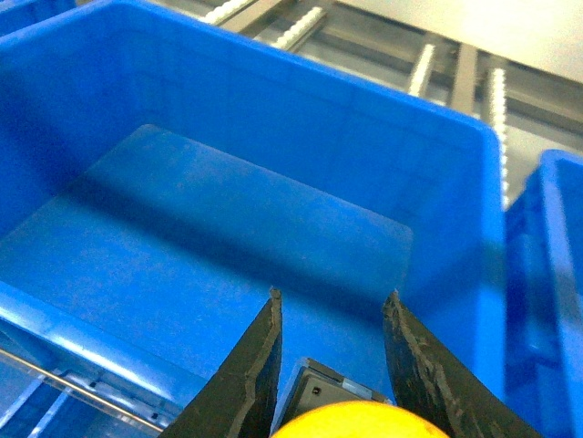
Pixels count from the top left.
I'm checking: the yellow button at (355, 422) further than 3 centimetres from the camera?

yes

depth from camera for pixel (335, 109)
Roughly is fine. Write numbers in words.

thirty-eight centimetres

Report the point-to-point distance between the yellow button at (355, 422) and pixel (384, 138). Roughly is fine. Write numbers in words.

thirty-five centimetres

Let me know the depth of pixel (552, 306). Roughly is fine. Write numbers in words.

twenty-four centimetres

Q: distance between pixel (478, 419) and pixel (248, 186)? Roughly is fine. Write numbers in words.

forty-one centimetres

I need to know which of pixel (478, 419) and pixel (243, 300) is farther from the camera.

pixel (243, 300)

